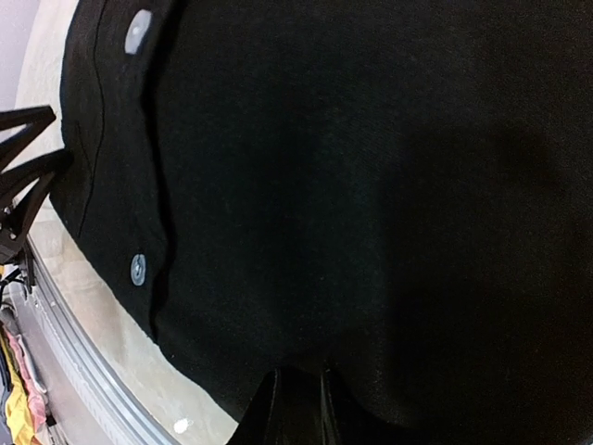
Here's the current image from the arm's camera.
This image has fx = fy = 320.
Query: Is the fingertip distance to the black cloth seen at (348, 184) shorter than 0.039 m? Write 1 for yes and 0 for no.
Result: 0
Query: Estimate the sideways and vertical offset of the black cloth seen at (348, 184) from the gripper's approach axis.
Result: 0.013 m right, 0.059 m up
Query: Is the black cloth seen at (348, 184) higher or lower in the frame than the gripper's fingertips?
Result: higher
